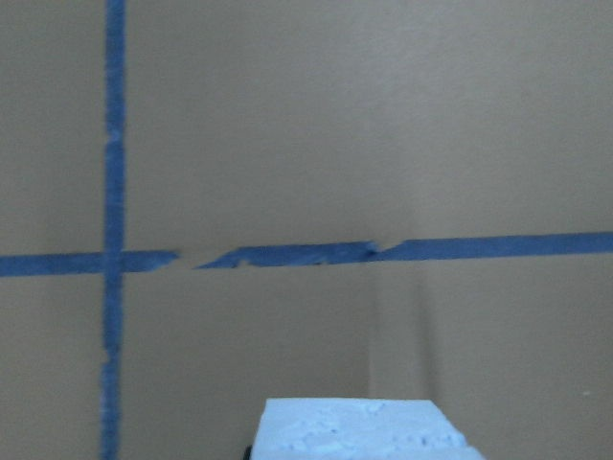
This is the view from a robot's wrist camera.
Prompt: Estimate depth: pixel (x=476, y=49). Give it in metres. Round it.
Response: 0.23 metres

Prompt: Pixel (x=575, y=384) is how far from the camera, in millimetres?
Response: 214 millimetres

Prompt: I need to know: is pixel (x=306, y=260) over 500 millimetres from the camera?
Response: no

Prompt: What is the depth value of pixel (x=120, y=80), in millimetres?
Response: 223 millimetres

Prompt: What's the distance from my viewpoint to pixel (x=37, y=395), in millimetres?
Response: 210 millimetres

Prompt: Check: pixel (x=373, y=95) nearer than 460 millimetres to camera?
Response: yes

